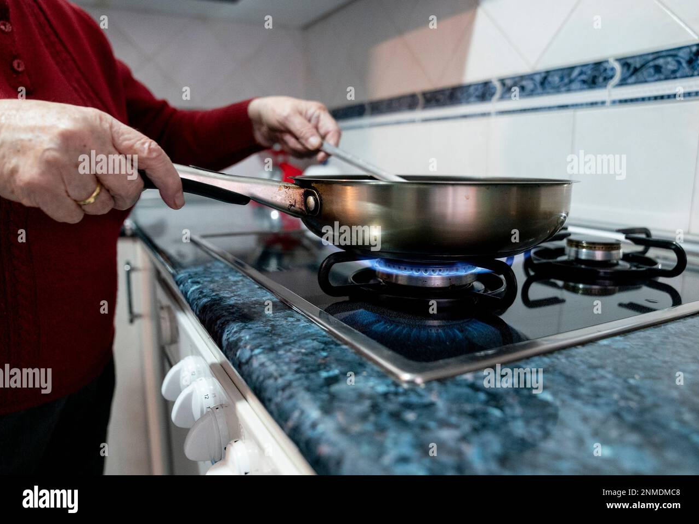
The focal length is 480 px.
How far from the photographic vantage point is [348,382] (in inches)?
12.2

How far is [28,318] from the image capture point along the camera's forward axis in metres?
0.58

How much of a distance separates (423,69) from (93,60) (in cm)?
79

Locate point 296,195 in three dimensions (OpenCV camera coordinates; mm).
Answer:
(-51, -65, 471)

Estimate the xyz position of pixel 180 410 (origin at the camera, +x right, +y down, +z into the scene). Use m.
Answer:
(-0.15, 0.13, 0.44)

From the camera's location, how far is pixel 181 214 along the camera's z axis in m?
1.35

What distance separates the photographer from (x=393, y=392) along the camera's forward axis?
0.30m

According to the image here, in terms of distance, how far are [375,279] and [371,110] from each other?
103 cm

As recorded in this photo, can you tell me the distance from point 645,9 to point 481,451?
80 cm

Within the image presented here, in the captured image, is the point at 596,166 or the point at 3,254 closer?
the point at 3,254

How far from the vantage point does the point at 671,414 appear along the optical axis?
276 millimetres

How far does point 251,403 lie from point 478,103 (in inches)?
35.4

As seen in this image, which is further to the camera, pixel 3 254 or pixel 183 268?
pixel 183 268

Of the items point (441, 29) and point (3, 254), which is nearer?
point (3, 254)

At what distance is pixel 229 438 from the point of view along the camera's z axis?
1.32 feet

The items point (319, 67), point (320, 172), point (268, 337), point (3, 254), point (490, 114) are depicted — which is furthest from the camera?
point (319, 67)

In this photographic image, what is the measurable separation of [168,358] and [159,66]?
4.21 feet

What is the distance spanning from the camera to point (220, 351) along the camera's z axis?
0.44 m

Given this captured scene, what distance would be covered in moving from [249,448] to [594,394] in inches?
9.1

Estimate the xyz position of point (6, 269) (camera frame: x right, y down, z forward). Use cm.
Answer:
(-39, 1, 56)

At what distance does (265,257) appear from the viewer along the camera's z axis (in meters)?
0.73

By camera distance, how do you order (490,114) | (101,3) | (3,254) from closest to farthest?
(3,254)
(490,114)
(101,3)

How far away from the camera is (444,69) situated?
1148mm
